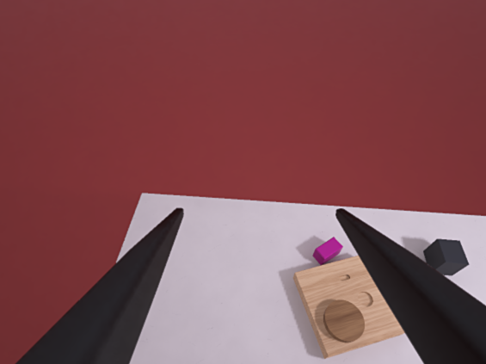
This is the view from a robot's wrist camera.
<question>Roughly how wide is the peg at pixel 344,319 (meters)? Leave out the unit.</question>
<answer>0.052</answer>
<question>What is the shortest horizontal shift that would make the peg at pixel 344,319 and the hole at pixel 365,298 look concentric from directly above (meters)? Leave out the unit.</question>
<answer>0.050</answer>
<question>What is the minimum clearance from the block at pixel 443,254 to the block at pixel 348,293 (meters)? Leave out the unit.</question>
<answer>0.093</answer>
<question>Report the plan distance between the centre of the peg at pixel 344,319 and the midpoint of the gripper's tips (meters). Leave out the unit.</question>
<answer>0.125</answer>
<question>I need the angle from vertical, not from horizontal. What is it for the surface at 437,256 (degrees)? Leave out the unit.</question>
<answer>0</answer>
